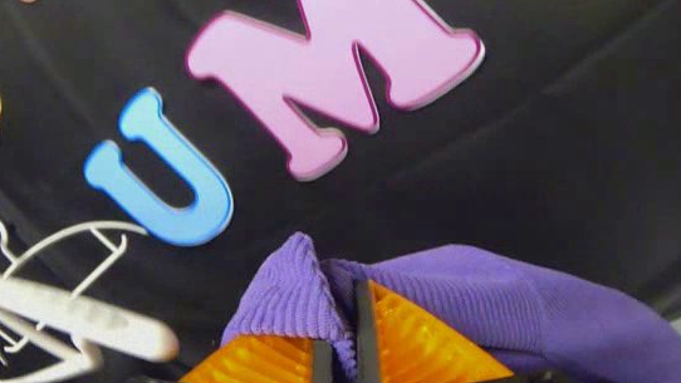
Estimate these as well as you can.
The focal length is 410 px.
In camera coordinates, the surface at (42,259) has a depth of 92 cm.
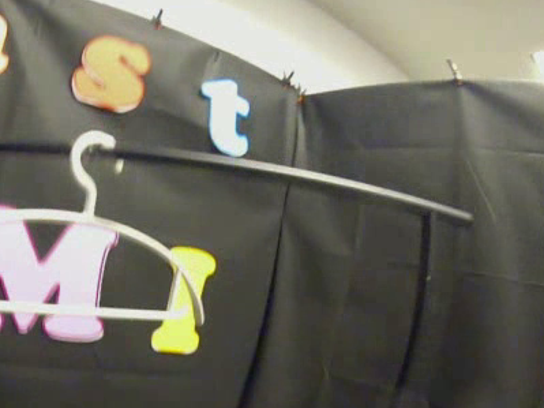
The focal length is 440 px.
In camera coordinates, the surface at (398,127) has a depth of 123 cm.
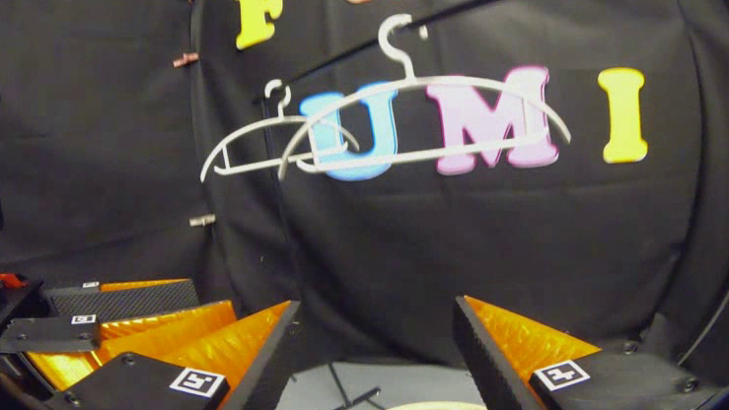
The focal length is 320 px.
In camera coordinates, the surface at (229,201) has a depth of 108 cm.
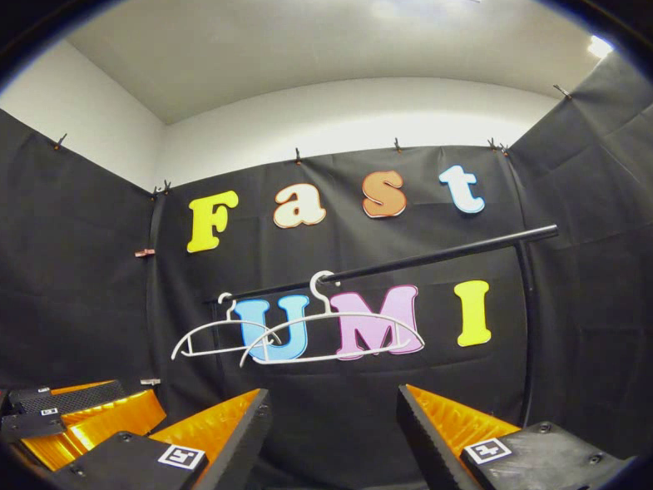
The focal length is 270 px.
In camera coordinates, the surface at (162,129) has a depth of 182 cm.
